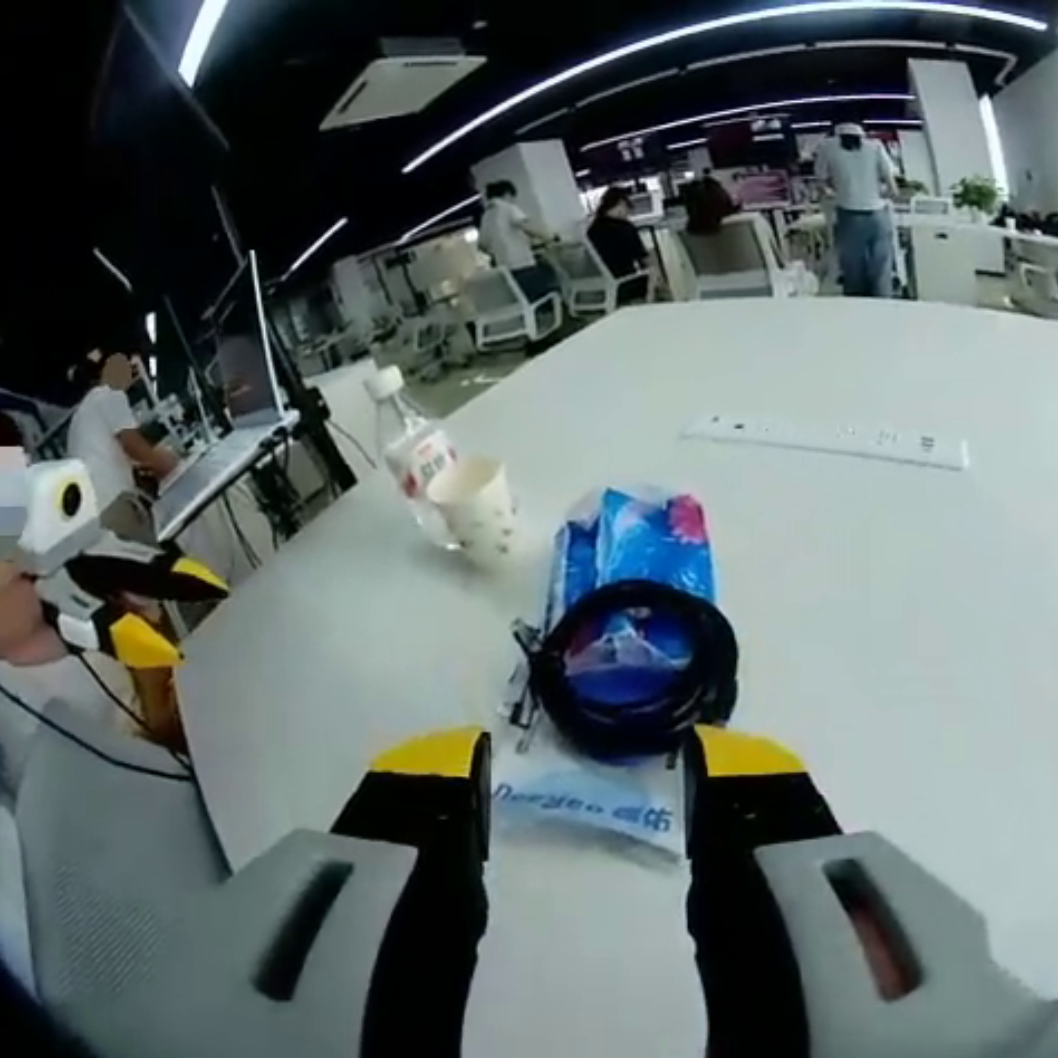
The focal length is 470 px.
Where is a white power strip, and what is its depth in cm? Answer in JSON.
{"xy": [880, 445], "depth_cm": 36.1}
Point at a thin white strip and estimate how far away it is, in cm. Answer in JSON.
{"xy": [434, 146], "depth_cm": 392.1}
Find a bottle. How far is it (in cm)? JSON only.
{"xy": [414, 445], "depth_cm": 37.0}
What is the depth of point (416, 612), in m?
0.375
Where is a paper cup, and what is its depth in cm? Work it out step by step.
Pixel: (485, 492)
Edges: (451, 532), (509, 494)
Size in the image = sqrt((509 - 451)^2 + (532 - 494)^2) = 69 px
Physical size: about 5.3 cm
Depth = focal length * physical size / size in the image = 470 * 5.3 / 69 = 36.1 cm
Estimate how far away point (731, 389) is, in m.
0.537
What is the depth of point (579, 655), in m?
0.242
